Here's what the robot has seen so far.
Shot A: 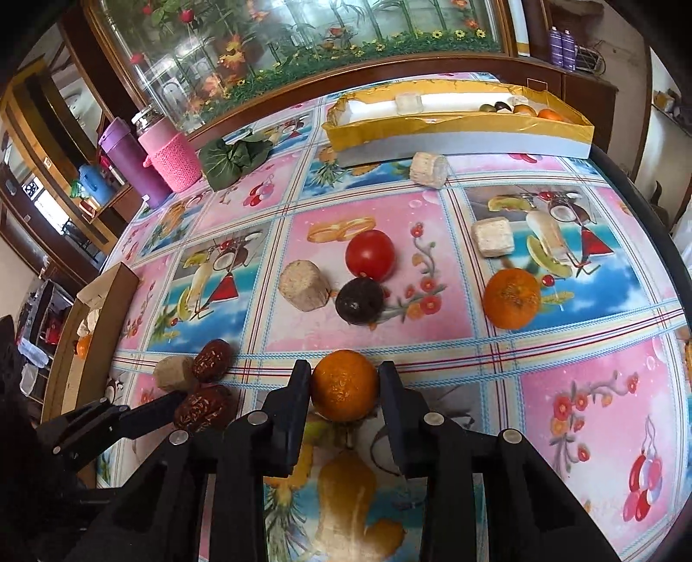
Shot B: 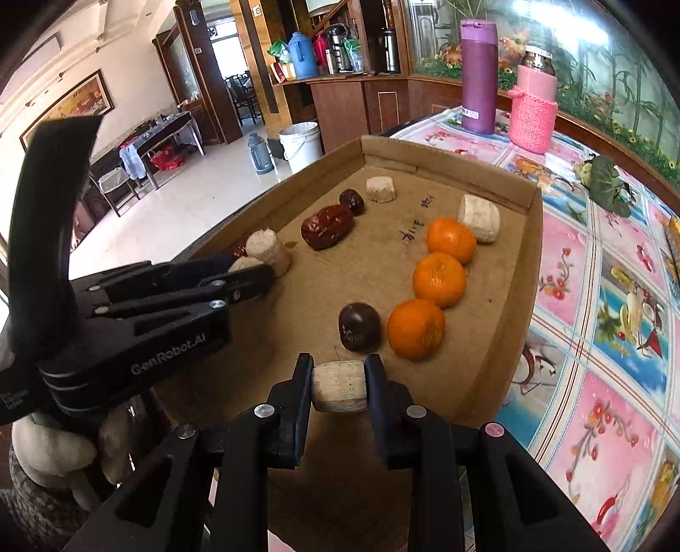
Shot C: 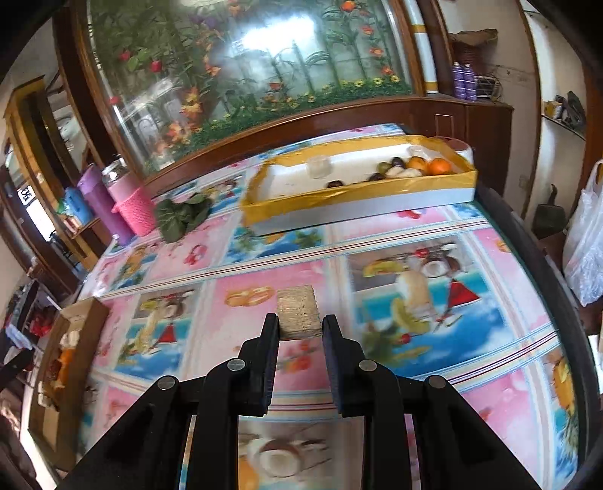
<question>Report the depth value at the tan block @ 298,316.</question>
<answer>11.6 centimetres</answer>
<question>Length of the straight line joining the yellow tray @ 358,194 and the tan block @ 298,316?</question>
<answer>16.5 centimetres</answer>
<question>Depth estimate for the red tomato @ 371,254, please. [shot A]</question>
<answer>14.6 centimetres</answer>
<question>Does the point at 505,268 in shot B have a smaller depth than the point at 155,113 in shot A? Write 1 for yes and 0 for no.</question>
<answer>1</answer>
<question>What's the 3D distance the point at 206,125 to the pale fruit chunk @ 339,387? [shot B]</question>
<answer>414.5 centimetres</answer>
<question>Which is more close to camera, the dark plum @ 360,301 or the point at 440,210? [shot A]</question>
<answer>the dark plum @ 360,301</answer>
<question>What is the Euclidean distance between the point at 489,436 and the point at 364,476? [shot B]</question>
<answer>7.2 centimetres</answer>
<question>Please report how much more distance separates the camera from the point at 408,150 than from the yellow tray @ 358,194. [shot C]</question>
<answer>11.2 centimetres</answer>
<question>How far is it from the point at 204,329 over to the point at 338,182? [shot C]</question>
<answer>25.0 centimetres</answer>
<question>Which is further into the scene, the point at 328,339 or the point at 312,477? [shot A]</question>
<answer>the point at 328,339</answer>
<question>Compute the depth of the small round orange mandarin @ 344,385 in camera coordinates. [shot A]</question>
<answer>10.9 centimetres</answer>
